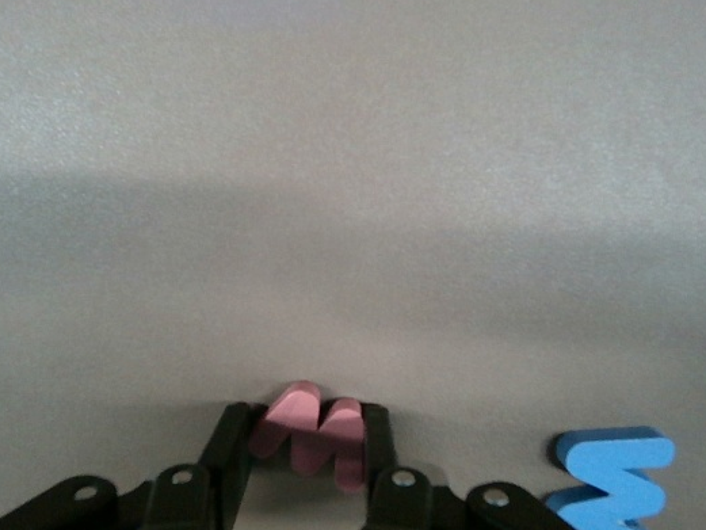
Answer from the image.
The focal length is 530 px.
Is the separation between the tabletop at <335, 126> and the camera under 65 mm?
No
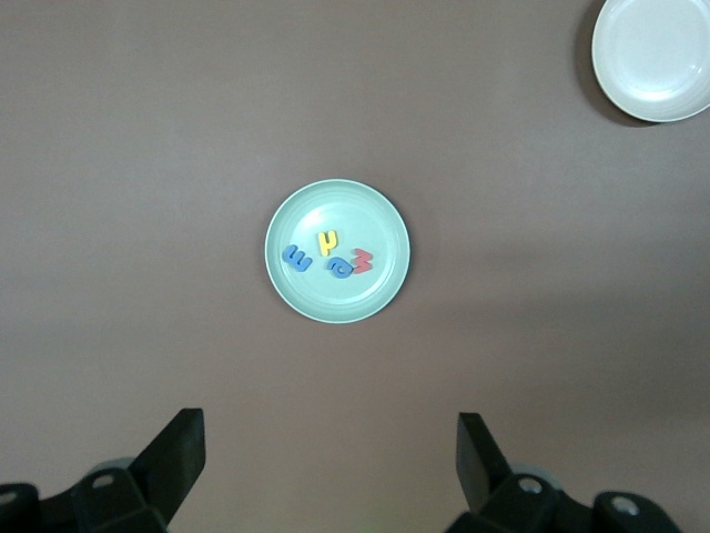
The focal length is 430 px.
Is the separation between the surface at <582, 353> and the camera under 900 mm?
Yes
